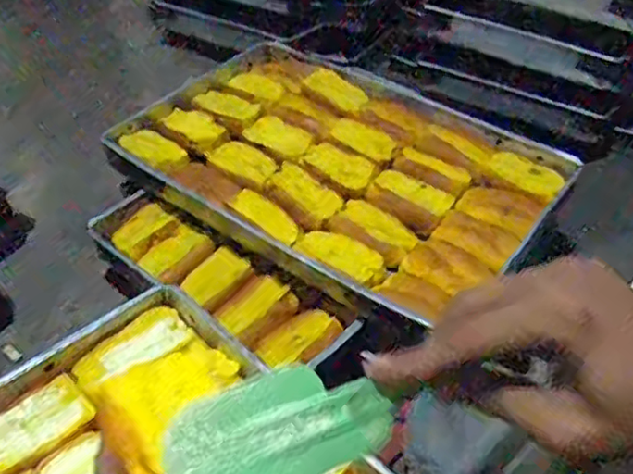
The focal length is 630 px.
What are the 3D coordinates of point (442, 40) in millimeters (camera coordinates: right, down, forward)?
(265, -412, 1328)

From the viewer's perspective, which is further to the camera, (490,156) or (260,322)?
(490,156)

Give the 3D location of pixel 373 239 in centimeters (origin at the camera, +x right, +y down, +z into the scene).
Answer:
(7.7, 0.3, 85.8)

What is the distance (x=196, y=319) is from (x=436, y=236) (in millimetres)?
378

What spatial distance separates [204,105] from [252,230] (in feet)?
1.120

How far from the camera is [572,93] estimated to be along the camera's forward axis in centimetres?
123.2

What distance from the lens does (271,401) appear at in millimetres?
257

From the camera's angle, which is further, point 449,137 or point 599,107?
point 599,107

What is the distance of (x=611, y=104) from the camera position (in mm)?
1215

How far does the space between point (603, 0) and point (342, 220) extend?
638 mm

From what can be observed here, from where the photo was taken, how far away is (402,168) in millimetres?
976

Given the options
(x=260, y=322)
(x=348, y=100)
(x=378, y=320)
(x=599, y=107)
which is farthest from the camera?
(x=599, y=107)

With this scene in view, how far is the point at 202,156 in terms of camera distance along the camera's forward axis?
38.73 inches

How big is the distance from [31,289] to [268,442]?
2.637 feet

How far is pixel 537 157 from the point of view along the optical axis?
3.223 feet

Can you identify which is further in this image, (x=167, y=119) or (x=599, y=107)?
(x=599, y=107)

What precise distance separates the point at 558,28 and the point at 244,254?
2.493 feet

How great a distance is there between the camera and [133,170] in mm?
973

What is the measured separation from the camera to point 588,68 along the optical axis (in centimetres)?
118.3

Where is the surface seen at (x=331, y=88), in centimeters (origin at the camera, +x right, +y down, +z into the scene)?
(2.8, -26.8, 114.4)

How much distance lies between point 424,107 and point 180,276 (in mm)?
496

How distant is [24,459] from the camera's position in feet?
1.834

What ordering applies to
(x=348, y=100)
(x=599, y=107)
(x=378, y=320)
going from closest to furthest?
(x=378, y=320)
(x=348, y=100)
(x=599, y=107)
